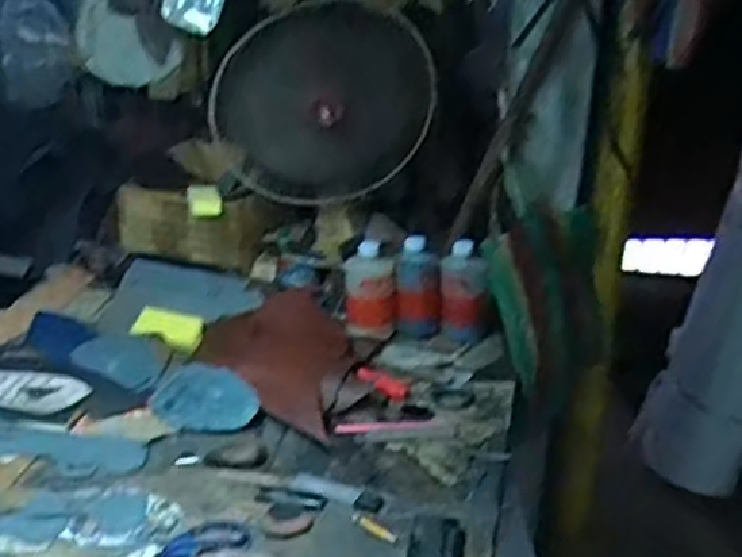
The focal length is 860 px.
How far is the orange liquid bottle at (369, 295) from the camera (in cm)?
132.8
